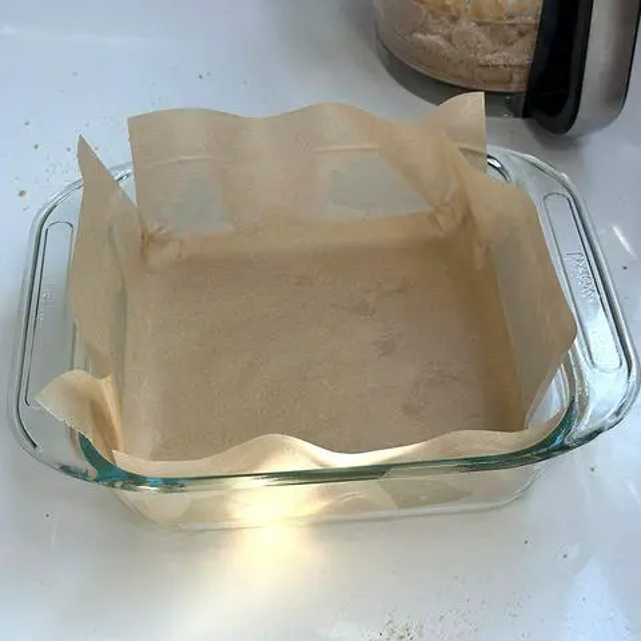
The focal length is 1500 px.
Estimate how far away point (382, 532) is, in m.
0.576
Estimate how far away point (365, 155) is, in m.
0.664
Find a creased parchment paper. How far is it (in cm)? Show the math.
Location: (307, 295)
Opposite edges: (75, 303), (556, 283)
Apparent size = √((556 - 75)² + (303 - 283)²) = 481 px
Real size ≈ 20.5 cm
Depth = focal length · real size / apparent size = 1500 · 20.5 / 481 = 63.9 cm
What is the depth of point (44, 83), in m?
0.785
